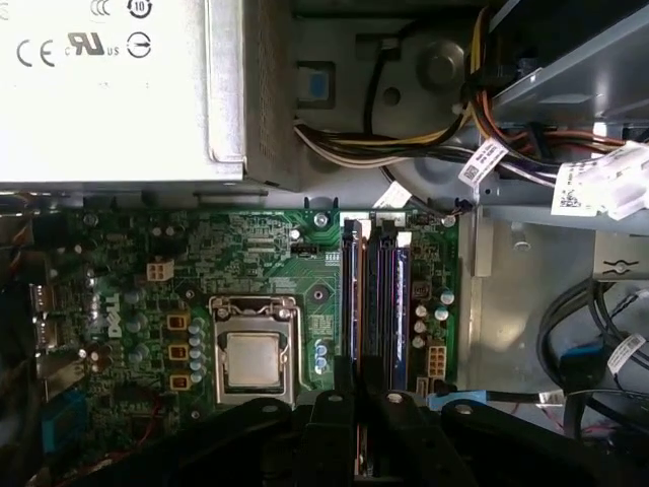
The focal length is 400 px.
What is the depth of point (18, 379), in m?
0.179
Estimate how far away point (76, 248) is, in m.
0.225
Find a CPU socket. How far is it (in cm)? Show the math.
Location: (258, 329)
Edge pixels: (215, 349), (299, 349)
Apparent size = 299 - 215 = 84 px
True size: about 4.9 cm
Depth = focal length * true size / apparent size = 400 * 4.9 / 84 = 23.3 cm
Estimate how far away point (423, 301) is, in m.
0.227
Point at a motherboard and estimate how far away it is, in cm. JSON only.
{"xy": [176, 317], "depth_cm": 23.0}
